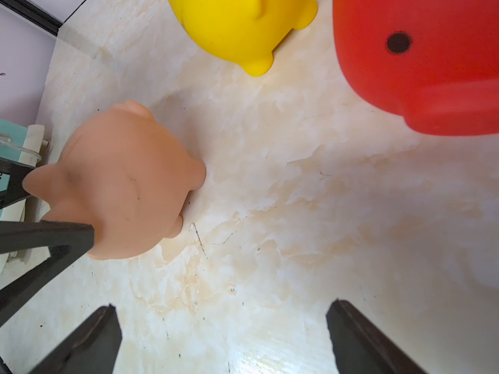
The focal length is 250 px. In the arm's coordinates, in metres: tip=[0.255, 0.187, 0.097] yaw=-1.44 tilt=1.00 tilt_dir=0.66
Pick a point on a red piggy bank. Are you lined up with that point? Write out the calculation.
Red piggy bank: at (462, 41)
Where the gripper would land if it went straight down: (310, 301)
Gap right in the image ≈ 0.086 m
Gap up in the image ≈ 0.079 m
Image right, in the arm's axes = (cos(yaw), sin(yaw)) = (cos(-1.44), sin(-1.44)) = (0.130, -0.991)
Image up, in the arm's axes = (-sin(yaw), cos(yaw)) = (0.991, 0.130)
Move = gap right × image right + gap up × image up = 0.086 × (0.130, -0.991) + 0.079 × (0.991, 0.130) = (0.089, -0.075) m
Target = tip + move = (0.255, 0.187) + (0.089, -0.075) = (0.344, 0.112) m
Distance to move = √(0.089² + (-0.075)²) = 0.116 m
Lined up (within 0.02 m)? 0.116 ≥ 0.02, so no
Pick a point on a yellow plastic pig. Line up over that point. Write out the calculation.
Yellow plastic pig: at (238, 3)
Where the gripper would land if it went straight down: (310, 301)
Gap right in the image ≈ 0.002 m
Gap up in the image ≈ 0.164 m
Image right, in the arm's axes = (cos(yaw), sin(yaw)) = (cos(-1.44), sin(-1.44)) = (0.130, -0.991)
Image up, in the arm's axes = (-sin(yaw), cos(yaw)) = (0.991, 0.130)
Move = gap right × image right + gap up × image up = 0.002 × (0.130, -0.991) + 0.164 × (0.991, 0.130) = (0.163, 0.019) m
Target = tip + move = (0.255, 0.187) + (0.163, 0.019) = (0.418, 0.206) m
Distance to move = √(0.163² + 0.019²) = 0.164 m
Lined up already (within 0.02 m)? 0.164 ≥ 0.02, so no
